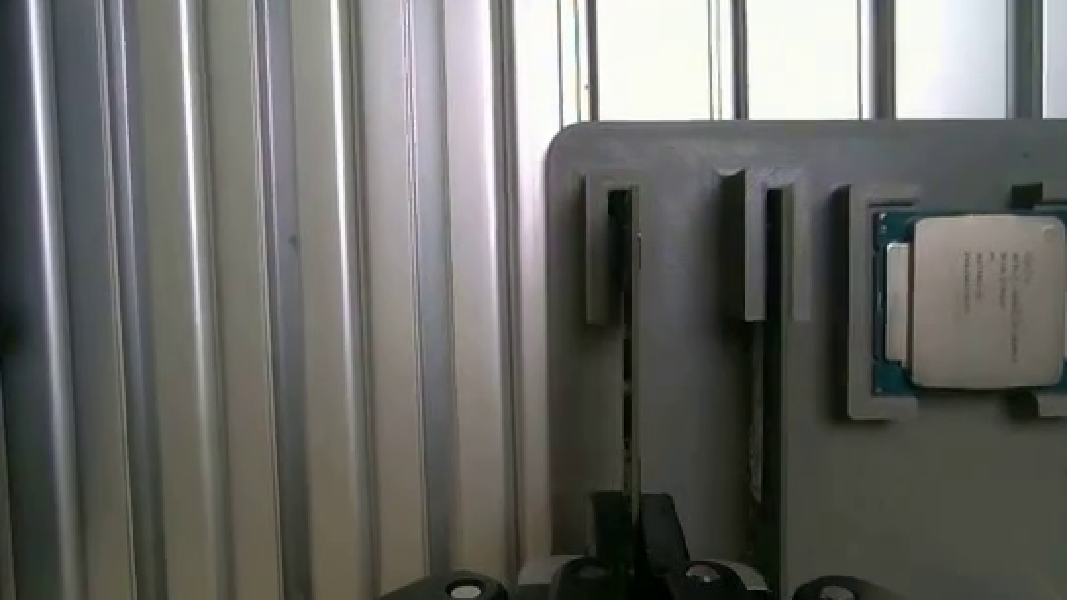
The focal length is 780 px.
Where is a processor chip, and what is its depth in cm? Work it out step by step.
Location: (985, 306)
Edges: (983, 389), (987, 215)
Size in the image = sqrt((987 - 983)^2 + (389 - 215)^2) = 174 px
Physical size ≈ 4.2 cm
Distance from the camera = focal length * physical size / size in the image = 780 * 4.2 / 174 = 18.8 cm
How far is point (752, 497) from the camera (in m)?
0.196
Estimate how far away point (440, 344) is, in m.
0.209
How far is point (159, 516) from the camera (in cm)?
20.9
